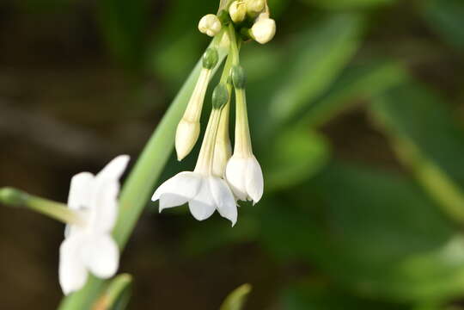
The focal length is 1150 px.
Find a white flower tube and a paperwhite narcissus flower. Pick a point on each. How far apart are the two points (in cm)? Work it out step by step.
White flower tube: pixel (201, 179), depth ≈ 28.9 cm
Paperwhite narcissus flower: pixel (93, 229), depth ≈ 25.9 cm
Offset across the image ≈ 2.6 cm
Depth offset = 28.9 - 25.9 = 3.0 cm
Distance = √(offset across the image² + depth offset²) = √(2.6² + 3.0²) = 4.0 cm
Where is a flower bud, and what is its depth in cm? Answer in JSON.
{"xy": [186, 137], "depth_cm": 28.9}
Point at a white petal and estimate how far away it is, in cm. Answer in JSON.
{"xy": [71, 264], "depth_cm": 25.9}
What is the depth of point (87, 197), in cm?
26.4
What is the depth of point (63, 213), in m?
0.270
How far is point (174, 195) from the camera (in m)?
0.283
